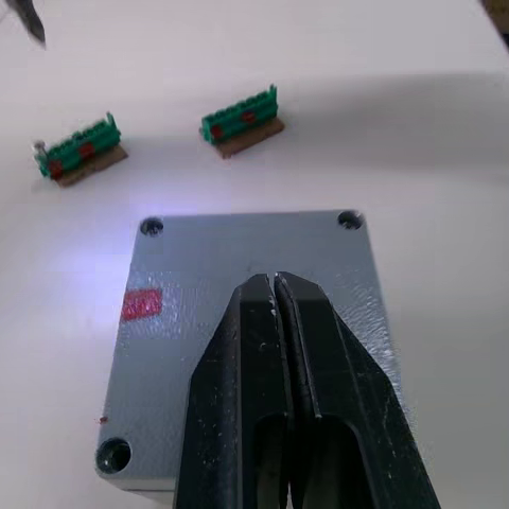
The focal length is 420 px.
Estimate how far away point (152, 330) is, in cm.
11.2
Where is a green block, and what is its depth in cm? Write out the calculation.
Position in the image: (227, 122)
Endpoints: (203, 134), (276, 100)
Size in pixels = √((276 − 203)² + (134 − 100)²) = 81 px
Physical size ≈ 4.6 cm
Distance = focal length × physical size / size in pixels = 420 × 4.6 / 81 = 23.9 cm
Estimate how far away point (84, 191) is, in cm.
22.8
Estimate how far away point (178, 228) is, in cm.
13.4
